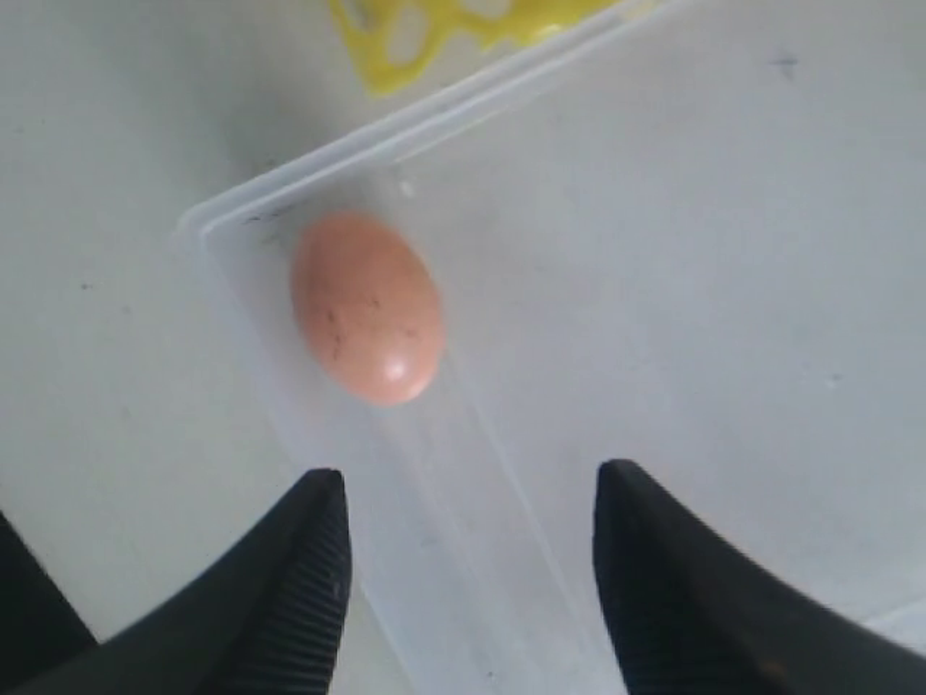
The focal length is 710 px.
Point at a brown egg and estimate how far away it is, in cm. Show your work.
Pixel: (365, 296)
Opposite edges: (323, 218), (412, 397)
Apparent size = sqrt((412 - 323)^2 + (397 - 218)^2) = 200 px
True size: about 5.7 cm
Distance = focal length * true size / apparent size = 710 * 5.7 / 200 = 20.2 cm
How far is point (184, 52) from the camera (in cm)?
22.5
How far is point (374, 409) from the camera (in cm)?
24.9
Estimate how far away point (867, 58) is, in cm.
22.6
